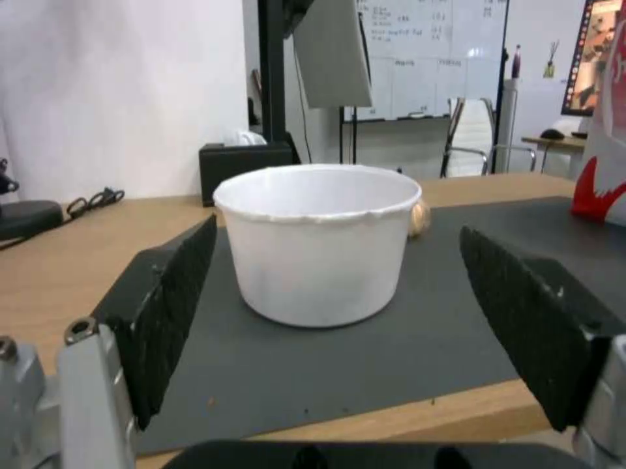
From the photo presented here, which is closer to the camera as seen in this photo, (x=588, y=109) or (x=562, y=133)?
(x=588, y=109)

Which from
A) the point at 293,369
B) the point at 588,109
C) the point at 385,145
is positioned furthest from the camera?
the point at 385,145

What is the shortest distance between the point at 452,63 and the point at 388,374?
126.76 inches

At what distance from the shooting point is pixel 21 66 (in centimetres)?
67.8

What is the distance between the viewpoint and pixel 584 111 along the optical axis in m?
1.346

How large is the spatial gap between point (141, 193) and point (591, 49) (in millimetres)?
1798

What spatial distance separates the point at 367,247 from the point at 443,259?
0.208 meters

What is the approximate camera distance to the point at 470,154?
7.666 ft

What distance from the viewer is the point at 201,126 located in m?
0.772

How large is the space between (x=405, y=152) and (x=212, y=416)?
10.676ft

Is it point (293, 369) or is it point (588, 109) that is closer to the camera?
point (293, 369)

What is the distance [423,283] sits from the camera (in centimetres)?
38.4

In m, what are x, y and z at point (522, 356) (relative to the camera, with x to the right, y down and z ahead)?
(0.061, 0.026, 0.091)

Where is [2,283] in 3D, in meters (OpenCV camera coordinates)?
(-0.405, 0.046, 0.407)

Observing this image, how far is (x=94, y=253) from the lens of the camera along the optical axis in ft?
1.596

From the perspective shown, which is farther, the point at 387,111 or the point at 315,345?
the point at 387,111

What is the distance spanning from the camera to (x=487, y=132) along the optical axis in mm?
2652

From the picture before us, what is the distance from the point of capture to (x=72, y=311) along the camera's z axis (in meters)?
0.348

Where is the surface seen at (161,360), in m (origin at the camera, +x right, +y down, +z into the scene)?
(-0.042, 0.026, 0.087)

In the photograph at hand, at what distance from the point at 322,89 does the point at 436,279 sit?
174.7 cm

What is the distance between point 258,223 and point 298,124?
108.28 inches

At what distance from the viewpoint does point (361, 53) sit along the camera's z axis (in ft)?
5.584

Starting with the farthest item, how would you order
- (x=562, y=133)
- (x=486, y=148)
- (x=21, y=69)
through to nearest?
(x=486, y=148)
(x=562, y=133)
(x=21, y=69)
